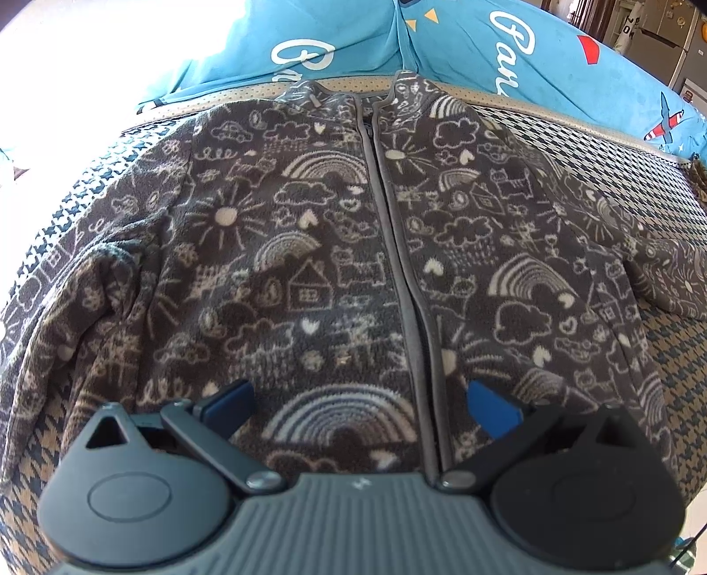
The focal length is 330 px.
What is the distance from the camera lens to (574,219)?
0.225 meters

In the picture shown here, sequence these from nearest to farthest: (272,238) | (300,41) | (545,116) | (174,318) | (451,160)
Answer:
(174,318) < (272,238) < (451,160) < (300,41) < (545,116)

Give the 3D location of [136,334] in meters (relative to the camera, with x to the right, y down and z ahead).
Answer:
(-0.119, 0.015, 0.144)

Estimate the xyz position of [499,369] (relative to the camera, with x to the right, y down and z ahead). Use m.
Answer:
(0.070, 0.032, 0.154)

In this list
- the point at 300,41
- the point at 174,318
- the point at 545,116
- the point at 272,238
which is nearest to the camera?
the point at 174,318

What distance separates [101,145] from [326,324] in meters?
0.375

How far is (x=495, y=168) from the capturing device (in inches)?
9.81

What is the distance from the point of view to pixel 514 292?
19.3cm

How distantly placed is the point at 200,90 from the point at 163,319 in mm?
315

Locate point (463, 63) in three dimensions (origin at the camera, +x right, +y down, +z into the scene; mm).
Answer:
(139, -328, 341)

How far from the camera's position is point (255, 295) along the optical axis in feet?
0.582

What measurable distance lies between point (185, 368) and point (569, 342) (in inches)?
8.65

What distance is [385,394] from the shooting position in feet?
0.486

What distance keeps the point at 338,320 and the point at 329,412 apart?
0.049 meters

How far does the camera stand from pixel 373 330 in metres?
0.167

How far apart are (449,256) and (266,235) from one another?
4.59 inches

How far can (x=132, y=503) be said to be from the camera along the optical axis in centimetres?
4.4

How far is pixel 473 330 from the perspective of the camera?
0.171 meters

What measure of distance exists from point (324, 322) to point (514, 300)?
0.115m

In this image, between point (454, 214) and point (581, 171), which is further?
point (581, 171)

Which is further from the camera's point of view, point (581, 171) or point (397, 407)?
point (581, 171)

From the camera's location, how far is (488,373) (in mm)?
155

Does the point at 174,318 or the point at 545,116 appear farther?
the point at 545,116
